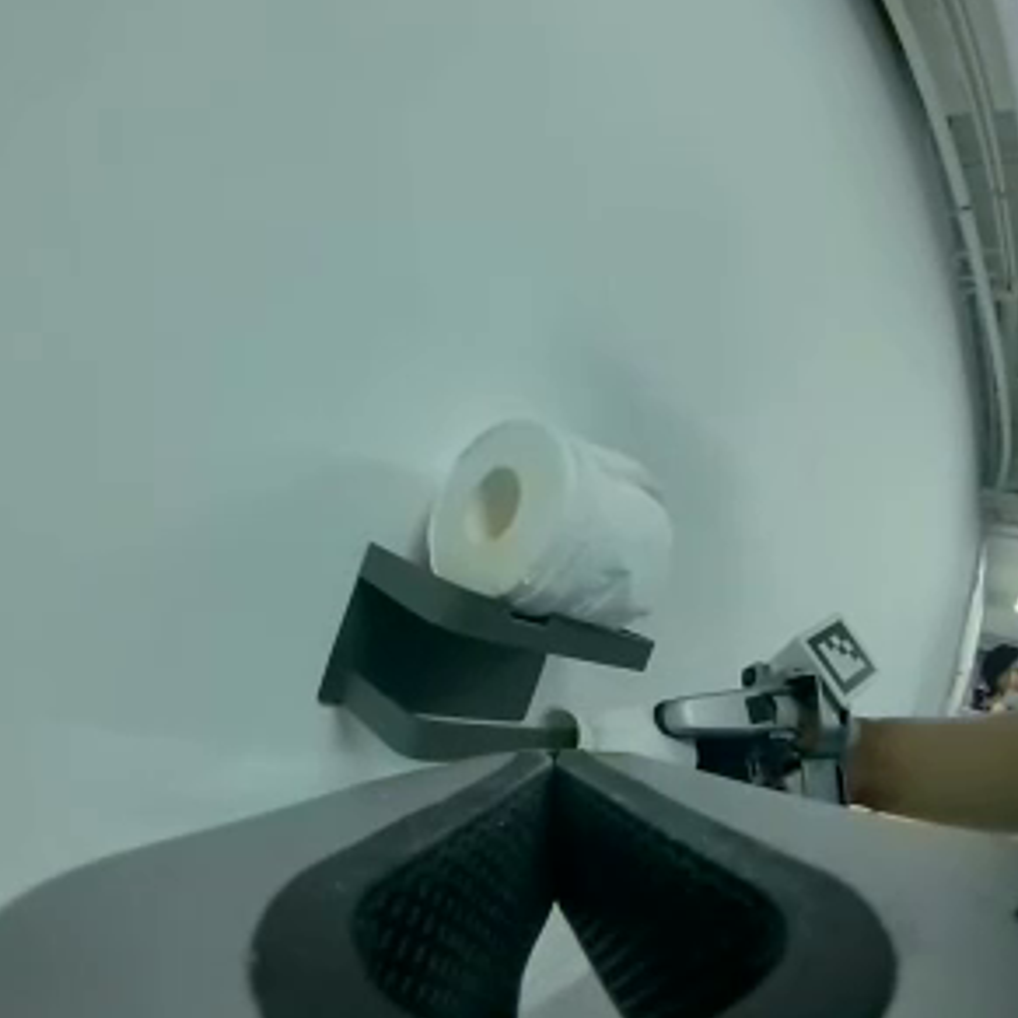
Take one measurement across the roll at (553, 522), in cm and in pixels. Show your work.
True size ≈ 13.5 cm
Opposite edges: (441, 485), (670, 561)
Apparent size = sqrt((670 - 441)^2 + (561 - 485)^2) = 241 px
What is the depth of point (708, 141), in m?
0.471
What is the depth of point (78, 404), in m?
0.186
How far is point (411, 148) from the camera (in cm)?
27.5
